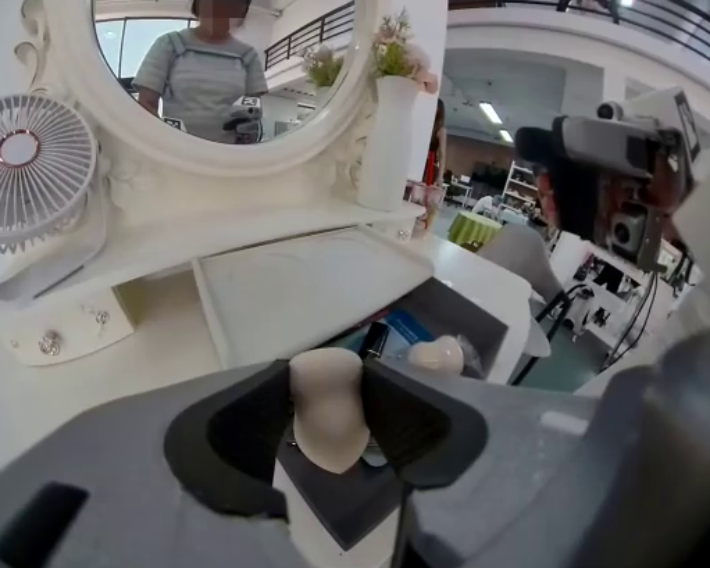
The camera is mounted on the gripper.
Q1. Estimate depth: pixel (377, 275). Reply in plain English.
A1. 23.4 cm.

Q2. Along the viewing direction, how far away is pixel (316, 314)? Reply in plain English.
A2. That's 17.0 cm.

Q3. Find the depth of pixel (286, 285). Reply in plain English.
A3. Maybe 18.8 cm.

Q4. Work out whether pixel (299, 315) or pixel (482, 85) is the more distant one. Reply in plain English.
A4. Pixel (482, 85) is more distant.

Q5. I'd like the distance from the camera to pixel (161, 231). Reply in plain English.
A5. It's roughly 19.0 cm from the lens.

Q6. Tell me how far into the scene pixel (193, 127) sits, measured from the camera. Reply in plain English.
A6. 45.6 cm, roughly.

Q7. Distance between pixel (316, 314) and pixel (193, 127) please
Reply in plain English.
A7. Somewhere around 78.7 cm.

